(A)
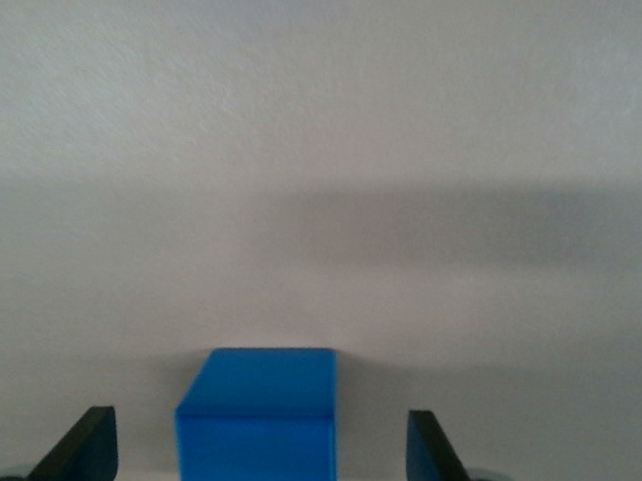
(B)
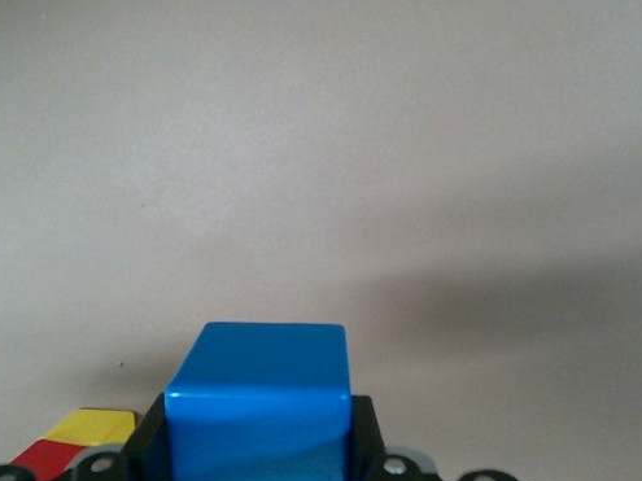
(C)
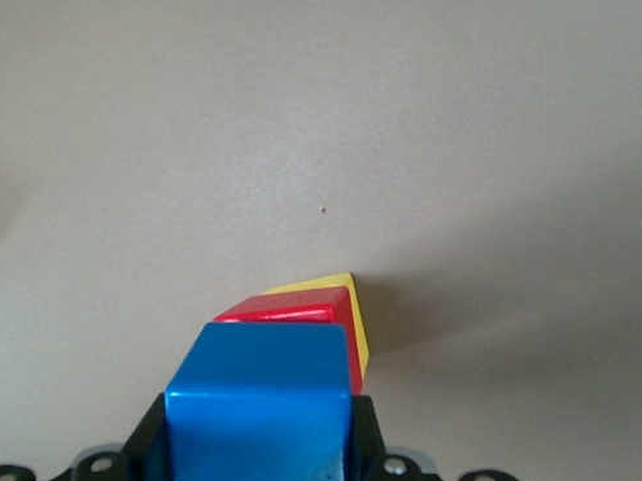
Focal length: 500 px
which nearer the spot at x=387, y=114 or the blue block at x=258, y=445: the blue block at x=258, y=445
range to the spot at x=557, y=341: 267 millimeters
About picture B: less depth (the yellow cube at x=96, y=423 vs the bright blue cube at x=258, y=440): the bright blue cube
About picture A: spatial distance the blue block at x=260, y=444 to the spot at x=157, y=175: 102 millimeters
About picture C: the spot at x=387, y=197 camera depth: 278 millimeters
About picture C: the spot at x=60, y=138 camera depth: 310 millimeters
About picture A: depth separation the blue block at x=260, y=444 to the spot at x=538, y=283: 43 millimeters
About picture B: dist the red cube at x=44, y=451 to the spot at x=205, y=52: 284 millimeters
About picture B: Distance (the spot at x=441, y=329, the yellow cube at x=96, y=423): 254 millimeters
